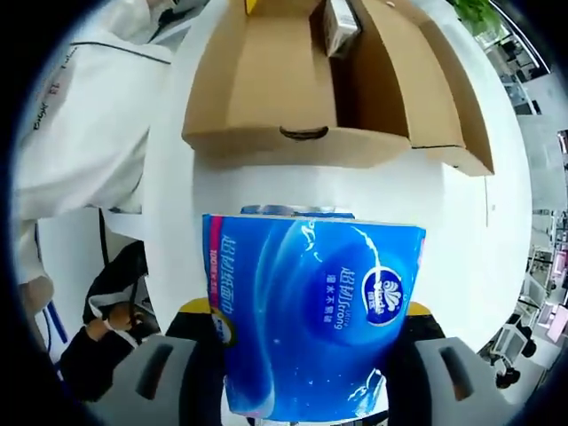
1. What's the distance between the blue tissue pack at pixel column 311, row 315 and the cardboard box at pixel column 292, row 90?
About 221 millimetres, straight-line.
2. Report the depth value at the blue tissue pack at pixel column 311, row 315.
Estimated at 60 millimetres.
3. Along the viewing direction, how far away is the spot at column 354, row 61?
The depth is 162 millimetres.
4. how about the cardboard box at pixel column 292, row 90, is it farther than 460 millimetres from the camera
nope
5. please estimate depth for the spot at column 146, row 144
Its depth is about 171 millimetres.
6. What distance is the spot at column 170, row 154 from the camera at?
177 millimetres, roughly.
